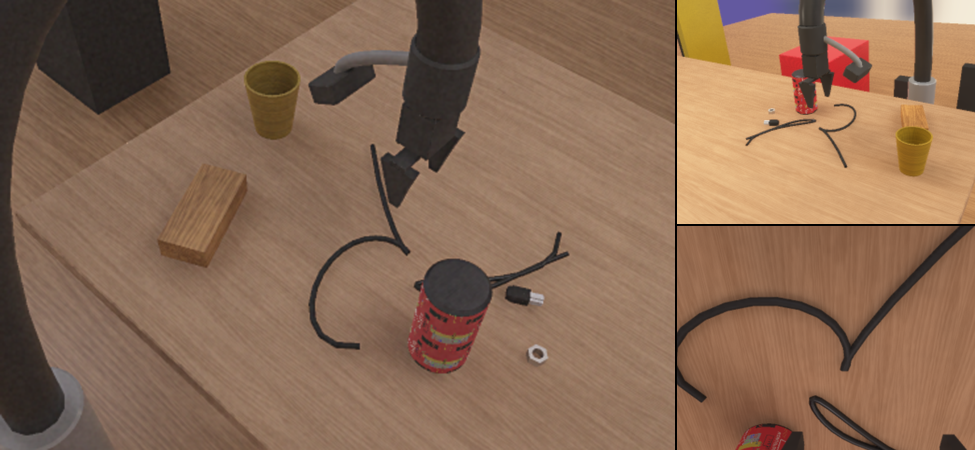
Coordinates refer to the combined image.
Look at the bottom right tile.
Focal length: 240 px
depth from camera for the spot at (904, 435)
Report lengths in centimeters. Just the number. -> 23.9
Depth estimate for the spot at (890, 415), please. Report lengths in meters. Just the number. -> 0.229
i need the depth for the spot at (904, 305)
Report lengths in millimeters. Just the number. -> 178
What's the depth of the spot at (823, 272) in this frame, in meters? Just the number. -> 0.174
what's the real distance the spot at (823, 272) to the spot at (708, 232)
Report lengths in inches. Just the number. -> 3.3
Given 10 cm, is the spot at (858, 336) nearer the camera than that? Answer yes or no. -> no
